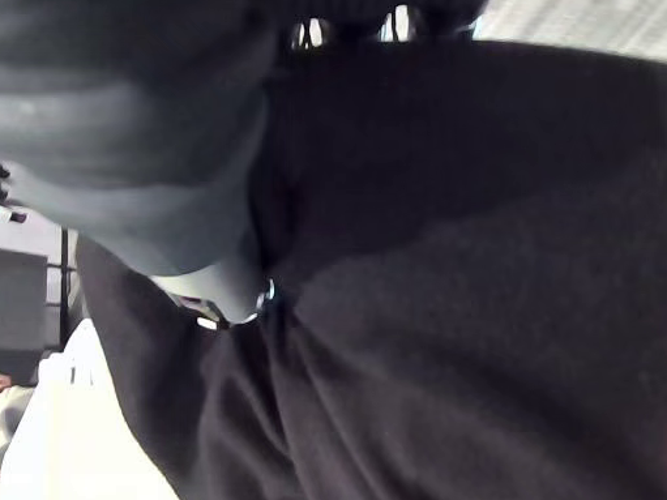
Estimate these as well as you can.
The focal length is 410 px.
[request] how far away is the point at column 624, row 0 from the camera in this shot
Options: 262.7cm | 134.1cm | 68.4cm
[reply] 68.4cm
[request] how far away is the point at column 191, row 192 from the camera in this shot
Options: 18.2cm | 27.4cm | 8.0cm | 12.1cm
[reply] 8.0cm
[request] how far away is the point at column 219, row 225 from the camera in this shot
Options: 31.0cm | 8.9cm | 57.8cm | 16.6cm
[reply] 8.9cm
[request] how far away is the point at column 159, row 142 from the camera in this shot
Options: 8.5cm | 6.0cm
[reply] 8.5cm
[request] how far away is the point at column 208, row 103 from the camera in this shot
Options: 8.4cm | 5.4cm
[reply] 8.4cm
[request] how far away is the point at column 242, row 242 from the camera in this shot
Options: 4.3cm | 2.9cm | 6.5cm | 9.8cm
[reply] 9.8cm
